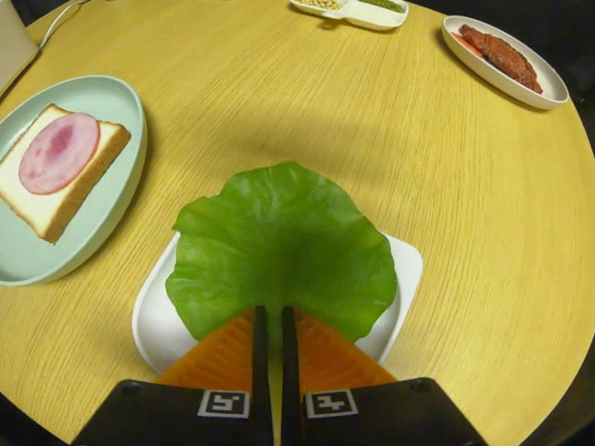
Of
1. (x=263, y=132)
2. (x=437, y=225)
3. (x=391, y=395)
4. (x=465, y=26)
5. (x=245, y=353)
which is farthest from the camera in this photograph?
(x=465, y=26)

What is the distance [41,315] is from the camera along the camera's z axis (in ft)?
0.508

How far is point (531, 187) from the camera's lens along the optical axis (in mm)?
215

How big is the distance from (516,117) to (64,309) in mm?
472

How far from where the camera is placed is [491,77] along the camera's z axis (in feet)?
0.802

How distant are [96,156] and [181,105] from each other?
3.81 inches

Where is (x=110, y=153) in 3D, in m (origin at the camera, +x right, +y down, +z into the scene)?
(-0.140, -0.057, 0.188)

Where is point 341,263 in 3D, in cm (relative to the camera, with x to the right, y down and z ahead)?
(2.2, 2.3, 14.9)

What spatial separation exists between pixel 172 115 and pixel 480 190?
272 millimetres

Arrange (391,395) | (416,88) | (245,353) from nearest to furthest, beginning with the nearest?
(391,395), (245,353), (416,88)

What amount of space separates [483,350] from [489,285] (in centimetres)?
5.6

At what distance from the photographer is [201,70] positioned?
252 millimetres

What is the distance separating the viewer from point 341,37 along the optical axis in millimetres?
278

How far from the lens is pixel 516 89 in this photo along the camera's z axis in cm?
23.6

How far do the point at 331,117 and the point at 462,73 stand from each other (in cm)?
19.5

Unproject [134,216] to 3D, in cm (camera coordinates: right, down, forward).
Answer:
(-11.6, -0.3, 19.2)

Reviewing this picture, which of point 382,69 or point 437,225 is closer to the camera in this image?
point 437,225

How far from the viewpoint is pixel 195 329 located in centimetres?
13.9

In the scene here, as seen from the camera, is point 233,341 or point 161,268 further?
point 161,268

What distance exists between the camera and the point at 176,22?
0.297 meters

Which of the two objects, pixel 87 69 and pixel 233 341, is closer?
pixel 233 341

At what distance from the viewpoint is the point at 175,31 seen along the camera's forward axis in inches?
11.25

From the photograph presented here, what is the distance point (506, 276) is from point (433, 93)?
0.675ft
